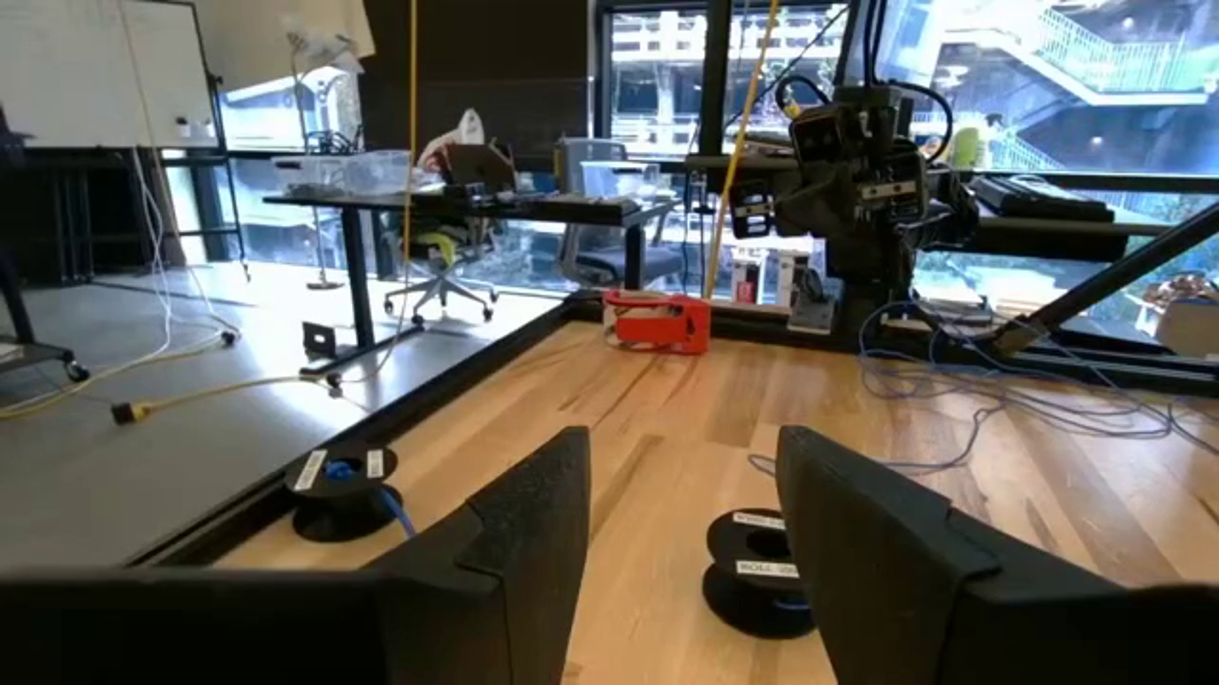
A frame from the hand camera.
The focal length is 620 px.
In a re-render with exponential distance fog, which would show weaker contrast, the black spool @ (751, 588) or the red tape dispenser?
The red tape dispenser.

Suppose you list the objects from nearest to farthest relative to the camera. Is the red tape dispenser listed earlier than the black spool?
No.

